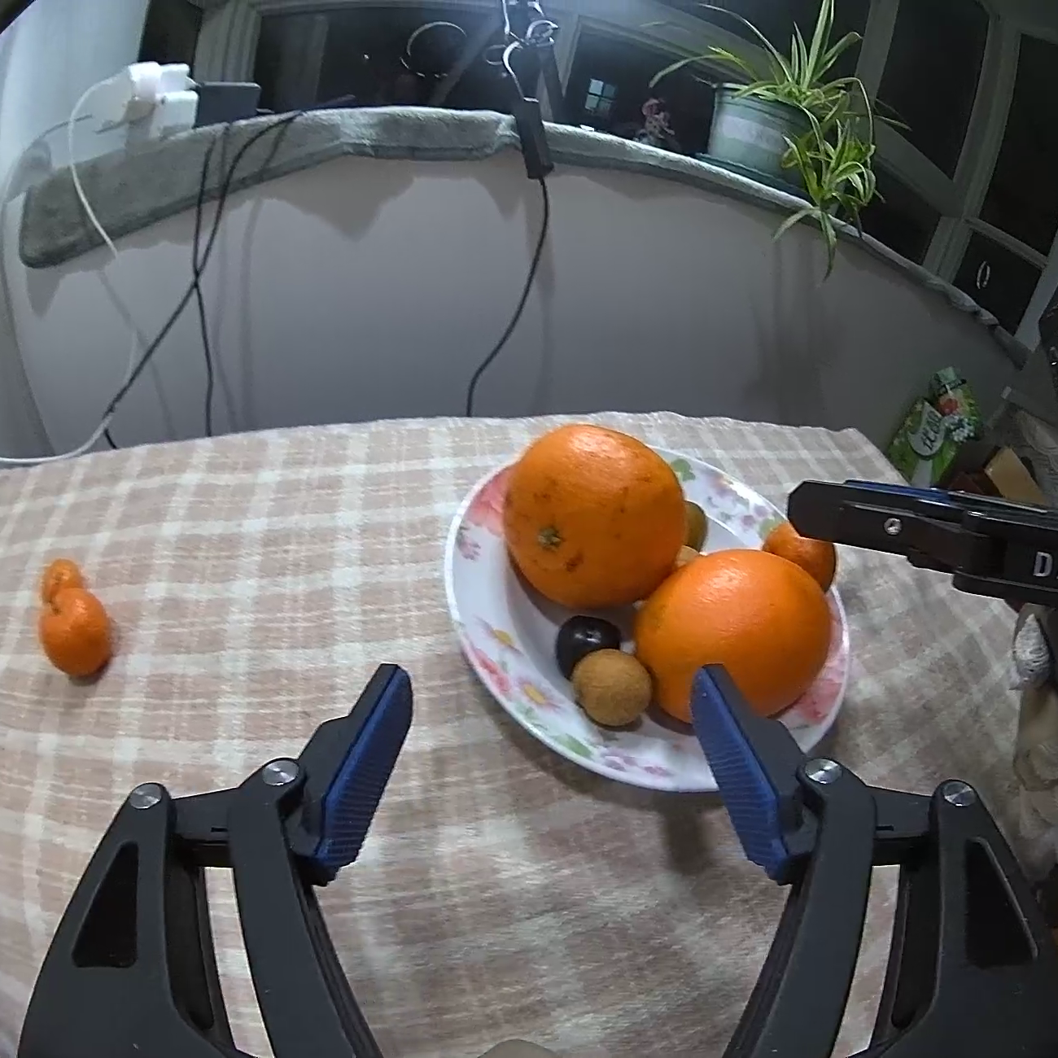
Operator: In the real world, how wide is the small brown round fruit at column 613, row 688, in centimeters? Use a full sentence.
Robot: The true width of the small brown round fruit at column 613, row 688 is 2.7 cm.
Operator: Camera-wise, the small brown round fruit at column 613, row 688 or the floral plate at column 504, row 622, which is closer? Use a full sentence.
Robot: Weighing the small brown round fruit at column 613, row 688 against the floral plate at column 504, row 622 for camera distance, the nearer is the small brown round fruit.
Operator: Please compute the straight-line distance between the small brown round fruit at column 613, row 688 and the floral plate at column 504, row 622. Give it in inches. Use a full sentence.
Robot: In the real scene, the small brown round fruit at column 613, row 688 and the floral plate at column 504, row 622 are separated by 1.9 in, point to point.
